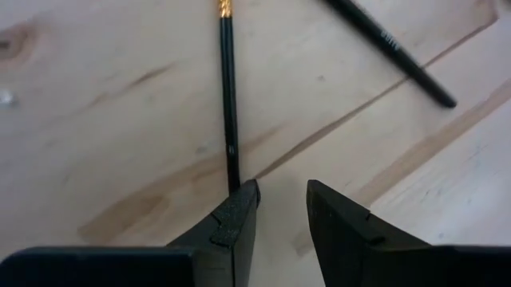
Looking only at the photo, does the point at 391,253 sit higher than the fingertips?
no

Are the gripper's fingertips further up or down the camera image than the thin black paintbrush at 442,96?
down

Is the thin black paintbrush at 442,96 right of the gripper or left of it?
right

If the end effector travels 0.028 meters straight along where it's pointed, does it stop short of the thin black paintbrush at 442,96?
no

